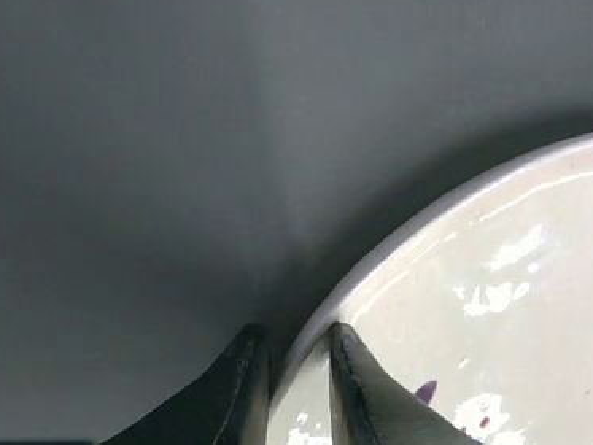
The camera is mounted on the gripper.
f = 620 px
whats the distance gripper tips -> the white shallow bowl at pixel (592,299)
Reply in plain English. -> Straight-line range from the fingertips to the white shallow bowl at pixel (592,299): 0.081 m.
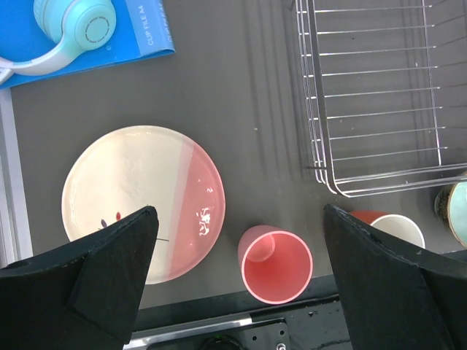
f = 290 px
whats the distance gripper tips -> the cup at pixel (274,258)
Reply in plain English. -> Straight-line range from the fingertips to the cup at pixel (274,258): 0.259 m.
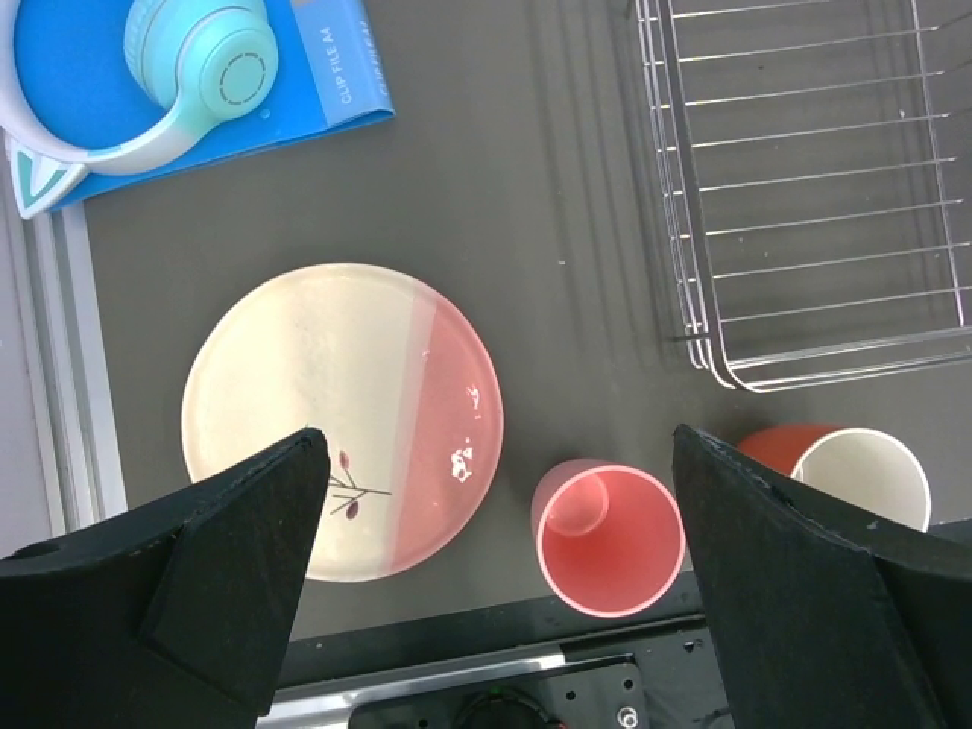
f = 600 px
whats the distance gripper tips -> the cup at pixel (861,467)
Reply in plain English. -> Straight-line range from the fingertips to the cup at pixel (861,467): 0.298 m.
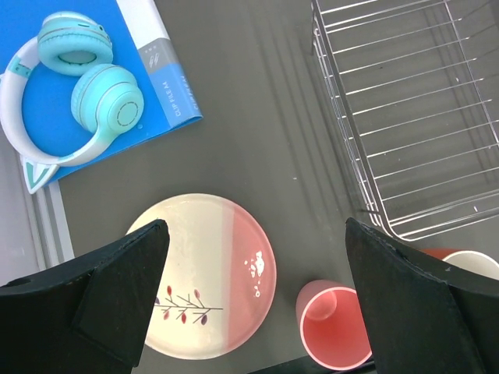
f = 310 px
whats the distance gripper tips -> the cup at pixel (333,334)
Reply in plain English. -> Straight-line range from the fingertips to the cup at pixel (333,334): 0.264 m.
